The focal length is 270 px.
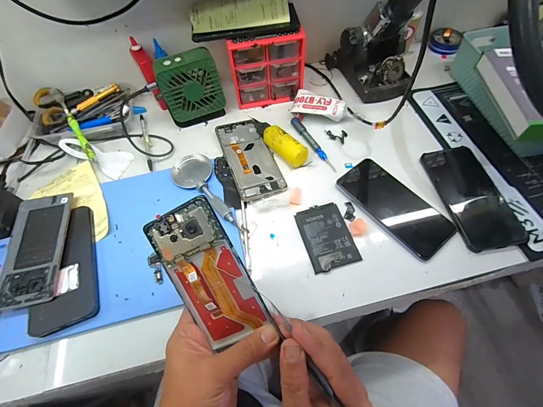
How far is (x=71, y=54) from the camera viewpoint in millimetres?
482

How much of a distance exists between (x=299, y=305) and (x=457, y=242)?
22.9 cm

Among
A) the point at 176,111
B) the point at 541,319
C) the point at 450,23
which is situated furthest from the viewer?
the point at 541,319

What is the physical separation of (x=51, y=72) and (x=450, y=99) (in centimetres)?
72.9

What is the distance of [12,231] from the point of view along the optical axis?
0.377 meters

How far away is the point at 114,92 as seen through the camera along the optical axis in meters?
0.513

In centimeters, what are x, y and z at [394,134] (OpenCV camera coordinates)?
(21.2, -11.9, 47.1)

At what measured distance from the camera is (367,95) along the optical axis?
50.1 centimetres

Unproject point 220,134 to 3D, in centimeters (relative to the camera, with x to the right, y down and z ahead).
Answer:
(-8.9, -12.0, 47.7)

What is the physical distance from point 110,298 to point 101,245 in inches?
3.07

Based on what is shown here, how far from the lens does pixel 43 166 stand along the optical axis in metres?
0.475

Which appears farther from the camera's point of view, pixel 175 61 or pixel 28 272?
pixel 175 61

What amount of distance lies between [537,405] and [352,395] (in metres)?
1.159

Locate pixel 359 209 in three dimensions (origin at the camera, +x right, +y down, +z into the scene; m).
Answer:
(0.129, 0.009, 0.404)

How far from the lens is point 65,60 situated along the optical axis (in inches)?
19.09

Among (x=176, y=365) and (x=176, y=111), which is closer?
(x=176, y=365)

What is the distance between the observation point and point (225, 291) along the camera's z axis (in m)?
0.271

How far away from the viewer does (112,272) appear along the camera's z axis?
364 mm

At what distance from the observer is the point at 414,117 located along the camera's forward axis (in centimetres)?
48.9

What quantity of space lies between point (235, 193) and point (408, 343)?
44.5cm

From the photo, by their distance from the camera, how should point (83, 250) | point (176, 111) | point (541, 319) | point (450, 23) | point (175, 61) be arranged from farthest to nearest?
point (541, 319), point (450, 23), point (176, 111), point (175, 61), point (83, 250)

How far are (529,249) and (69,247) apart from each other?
0.614 metres

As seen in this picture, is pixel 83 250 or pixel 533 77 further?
pixel 83 250
